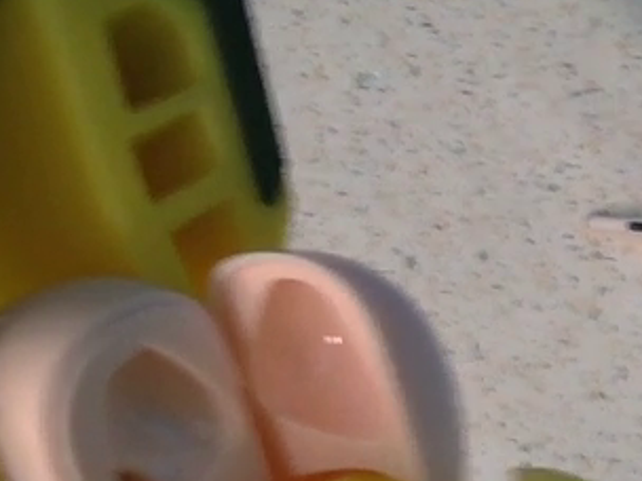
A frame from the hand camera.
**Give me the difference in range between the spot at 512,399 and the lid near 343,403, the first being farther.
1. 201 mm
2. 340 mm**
1

